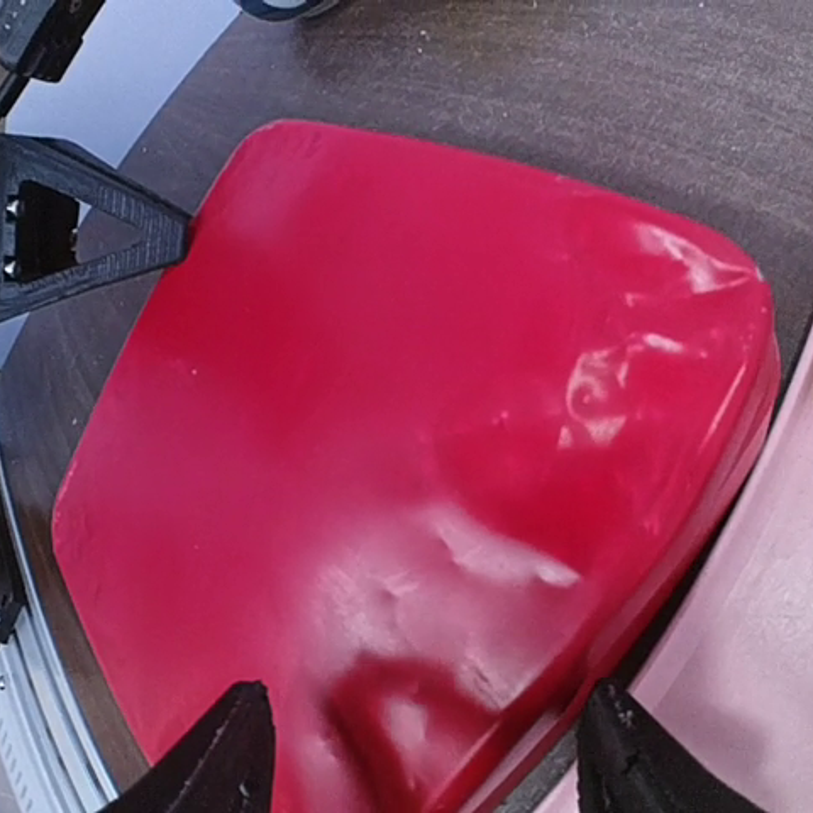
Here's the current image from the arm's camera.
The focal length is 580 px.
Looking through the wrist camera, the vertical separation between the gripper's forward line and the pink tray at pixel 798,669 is 0.8 inches down.
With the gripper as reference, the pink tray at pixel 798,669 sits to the right.
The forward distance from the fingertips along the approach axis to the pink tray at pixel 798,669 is 0.5 inches.
